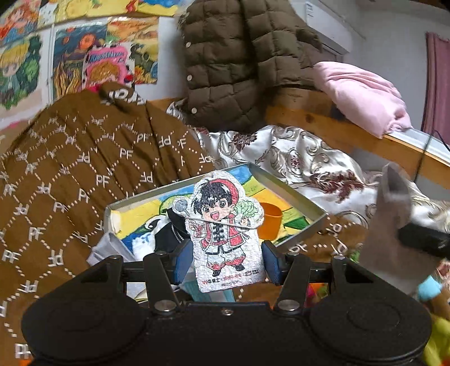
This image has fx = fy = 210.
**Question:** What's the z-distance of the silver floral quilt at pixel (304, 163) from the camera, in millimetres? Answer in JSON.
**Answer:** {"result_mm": 532}

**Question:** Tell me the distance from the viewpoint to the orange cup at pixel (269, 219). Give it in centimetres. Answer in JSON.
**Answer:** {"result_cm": 30.9}

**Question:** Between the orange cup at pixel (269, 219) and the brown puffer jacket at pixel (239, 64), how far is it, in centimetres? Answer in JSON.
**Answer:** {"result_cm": 60.2}

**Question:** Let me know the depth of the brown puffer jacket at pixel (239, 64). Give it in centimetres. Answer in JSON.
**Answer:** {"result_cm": 64.7}

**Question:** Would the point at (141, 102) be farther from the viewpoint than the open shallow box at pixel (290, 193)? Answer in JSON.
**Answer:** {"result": true}

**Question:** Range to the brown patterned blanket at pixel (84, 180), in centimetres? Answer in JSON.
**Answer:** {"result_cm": 38.0}

